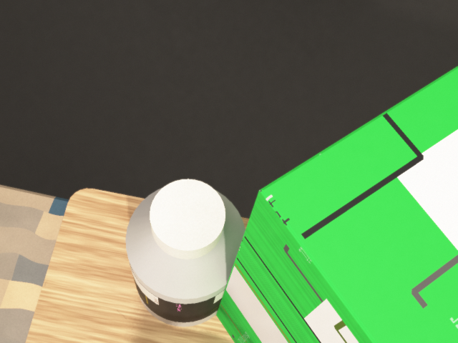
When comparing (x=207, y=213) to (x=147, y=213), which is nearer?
(x=207, y=213)

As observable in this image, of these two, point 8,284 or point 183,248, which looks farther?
point 8,284

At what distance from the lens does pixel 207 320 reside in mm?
330

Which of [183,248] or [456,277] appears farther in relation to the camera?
[183,248]

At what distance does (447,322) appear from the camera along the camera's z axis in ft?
0.484

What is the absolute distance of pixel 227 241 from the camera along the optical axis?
0.838 feet

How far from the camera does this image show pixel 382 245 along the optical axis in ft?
0.506

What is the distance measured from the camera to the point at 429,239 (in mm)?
156

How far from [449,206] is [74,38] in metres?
1.120

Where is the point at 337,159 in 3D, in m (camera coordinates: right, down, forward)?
(0.029, -0.003, 0.163)

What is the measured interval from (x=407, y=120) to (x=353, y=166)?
0.073 ft

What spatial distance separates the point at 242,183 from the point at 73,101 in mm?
354

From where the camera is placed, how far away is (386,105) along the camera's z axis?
3.872ft

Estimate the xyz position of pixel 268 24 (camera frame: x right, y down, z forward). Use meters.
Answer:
(0.082, -0.302, 1.234)

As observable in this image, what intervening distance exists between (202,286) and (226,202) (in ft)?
0.131

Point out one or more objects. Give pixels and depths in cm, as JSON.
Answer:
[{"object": "bottle", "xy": [183, 251], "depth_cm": 23.3}]

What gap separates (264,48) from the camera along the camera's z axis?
3.969ft

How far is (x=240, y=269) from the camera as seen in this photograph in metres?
0.224
